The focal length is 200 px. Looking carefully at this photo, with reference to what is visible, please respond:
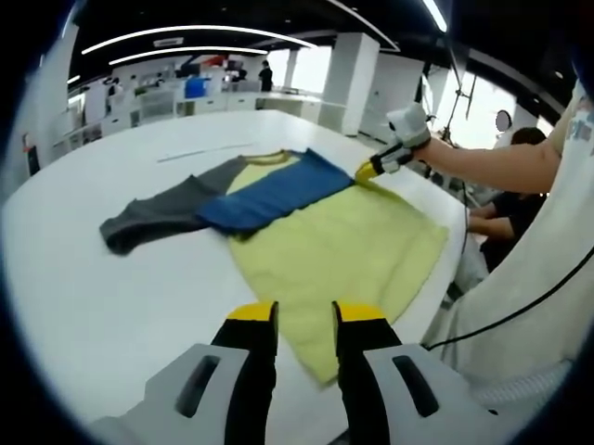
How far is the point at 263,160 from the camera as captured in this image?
43.2 centimetres

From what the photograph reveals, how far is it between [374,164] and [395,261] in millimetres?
216

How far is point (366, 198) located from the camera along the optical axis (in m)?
0.379

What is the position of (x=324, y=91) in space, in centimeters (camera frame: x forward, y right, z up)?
(392.4, 45.4, 302.0)

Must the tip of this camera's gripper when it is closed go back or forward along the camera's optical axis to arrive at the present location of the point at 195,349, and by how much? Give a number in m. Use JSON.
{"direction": "back", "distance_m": 0.069}

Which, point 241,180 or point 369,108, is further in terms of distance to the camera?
point 369,108

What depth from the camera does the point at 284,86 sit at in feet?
15.095

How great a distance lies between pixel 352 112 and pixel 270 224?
174.48 inches

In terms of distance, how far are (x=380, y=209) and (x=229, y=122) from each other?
0.696 meters

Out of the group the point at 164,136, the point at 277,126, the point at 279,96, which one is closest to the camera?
the point at 164,136

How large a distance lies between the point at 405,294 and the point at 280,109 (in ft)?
11.209

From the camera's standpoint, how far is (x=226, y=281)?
19.2cm

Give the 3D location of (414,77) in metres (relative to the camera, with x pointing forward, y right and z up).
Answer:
(3.147, 2.534, 3.298)

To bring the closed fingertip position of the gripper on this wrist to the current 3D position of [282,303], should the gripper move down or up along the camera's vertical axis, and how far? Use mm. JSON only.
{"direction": "down", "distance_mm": 34}

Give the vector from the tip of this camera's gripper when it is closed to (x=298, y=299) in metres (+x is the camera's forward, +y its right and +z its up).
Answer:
(0.067, -0.004, -0.032)

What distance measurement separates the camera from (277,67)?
15.388 feet

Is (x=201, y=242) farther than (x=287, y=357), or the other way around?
(x=201, y=242)

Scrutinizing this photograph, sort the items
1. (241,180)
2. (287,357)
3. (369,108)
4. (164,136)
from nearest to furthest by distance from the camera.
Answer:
1. (287,357)
2. (241,180)
3. (164,136)
4. (369,108)

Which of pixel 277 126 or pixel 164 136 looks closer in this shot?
pixel 164 136

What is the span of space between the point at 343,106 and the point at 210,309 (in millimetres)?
4080

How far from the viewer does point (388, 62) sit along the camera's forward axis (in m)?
3.380

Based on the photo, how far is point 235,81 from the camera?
3.541 meters

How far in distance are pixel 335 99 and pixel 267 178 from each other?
4.363m

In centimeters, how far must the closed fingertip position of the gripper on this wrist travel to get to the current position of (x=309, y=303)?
7.5

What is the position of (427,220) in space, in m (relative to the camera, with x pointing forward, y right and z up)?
(0.365, 0.262, -0.001)

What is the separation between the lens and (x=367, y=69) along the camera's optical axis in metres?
3.266

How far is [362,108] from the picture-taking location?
12.868 feet
